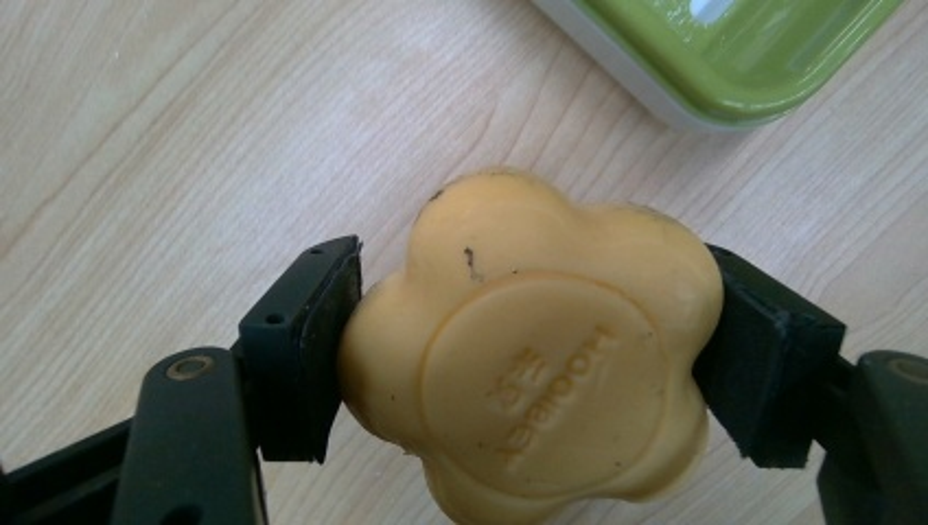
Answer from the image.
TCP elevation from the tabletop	4.4 cm.
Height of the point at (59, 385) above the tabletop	0.0 cm.
